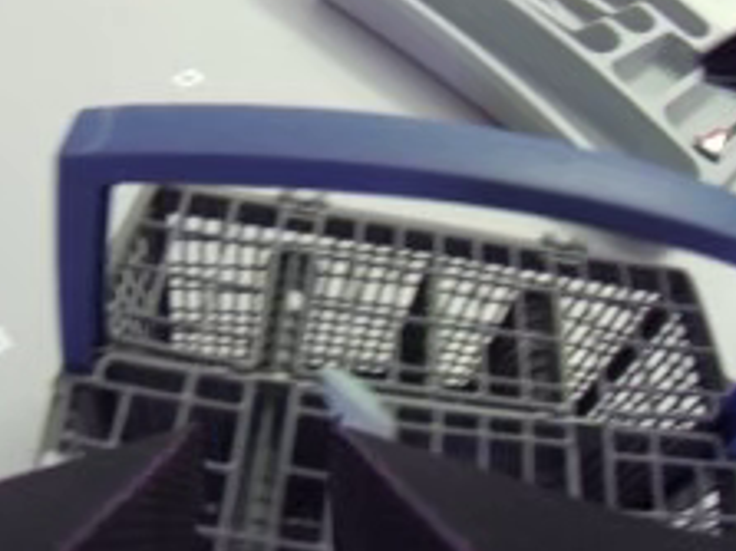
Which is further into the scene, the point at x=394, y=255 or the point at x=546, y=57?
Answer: the point at x=546, y=57
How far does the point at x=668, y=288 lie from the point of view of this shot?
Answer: about 27.4 centimeters
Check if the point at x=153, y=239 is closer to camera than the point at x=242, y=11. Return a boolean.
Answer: true
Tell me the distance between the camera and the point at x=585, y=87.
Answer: about 51.3 centimeters
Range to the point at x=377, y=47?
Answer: about 54.3 centimeters
